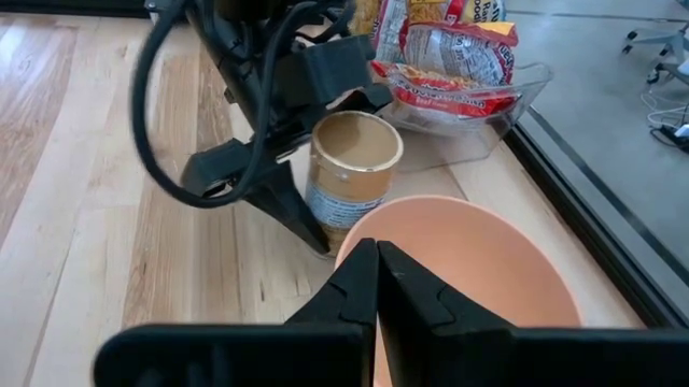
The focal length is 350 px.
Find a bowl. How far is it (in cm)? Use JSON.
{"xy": [453, 235], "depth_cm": 26.2}
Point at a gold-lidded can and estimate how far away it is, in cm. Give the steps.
Location: (357, 148)
Edges: (324, 230), (368, 114)
Apparent size = √((368 - 324)² + (230 - 114)²) = 124 px
Real size ≈ 8.9 cm
Depth = focal length × real size / apparent size = 350 × 8.9 / 124 = 25.1 cm
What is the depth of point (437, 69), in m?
0.333
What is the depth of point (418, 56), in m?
0.333
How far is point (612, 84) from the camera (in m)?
2.630
